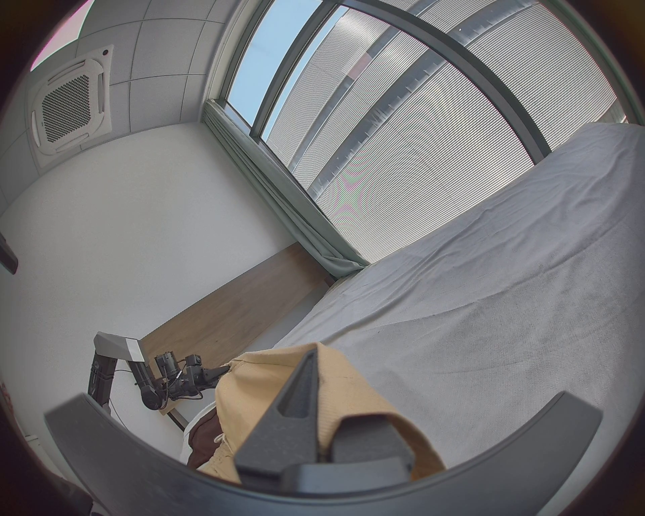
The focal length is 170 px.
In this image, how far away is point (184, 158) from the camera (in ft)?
4.081

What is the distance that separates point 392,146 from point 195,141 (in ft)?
6.327

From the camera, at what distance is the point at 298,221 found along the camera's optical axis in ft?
4.340

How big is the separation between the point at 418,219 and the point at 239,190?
148.4cm

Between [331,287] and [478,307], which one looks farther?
[331,287]

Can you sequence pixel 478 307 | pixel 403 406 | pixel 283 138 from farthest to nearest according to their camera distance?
pixel 283 138 > pixel 478 307 > pixel 403 406

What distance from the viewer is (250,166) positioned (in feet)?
4.483

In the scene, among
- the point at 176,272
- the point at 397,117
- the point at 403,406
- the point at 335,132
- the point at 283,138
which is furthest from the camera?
the point at 283,138

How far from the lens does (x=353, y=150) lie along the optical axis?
100.2 cm

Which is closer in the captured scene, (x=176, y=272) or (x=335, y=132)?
(x=176, y=272)

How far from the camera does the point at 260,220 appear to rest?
143.2 cm

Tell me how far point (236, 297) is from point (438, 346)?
3.500 ft

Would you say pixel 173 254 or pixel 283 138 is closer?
pixel 173 254

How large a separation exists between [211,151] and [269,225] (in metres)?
1.088

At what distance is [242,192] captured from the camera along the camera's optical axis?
1460 mm

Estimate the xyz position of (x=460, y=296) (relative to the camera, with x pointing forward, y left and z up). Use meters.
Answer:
(0.308, -0.295, -0.082)

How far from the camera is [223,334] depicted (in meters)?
0.868

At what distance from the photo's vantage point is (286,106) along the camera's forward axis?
1.120m

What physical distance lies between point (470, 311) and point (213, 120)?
96.96 inches

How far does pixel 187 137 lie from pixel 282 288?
193.1 centimetres

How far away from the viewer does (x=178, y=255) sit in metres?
0.943

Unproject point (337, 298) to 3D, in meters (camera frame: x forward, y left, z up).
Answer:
(0.986, -0.088, -0.235)

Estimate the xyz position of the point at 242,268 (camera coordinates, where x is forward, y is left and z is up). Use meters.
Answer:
(1.163, 0.561, -0.073)
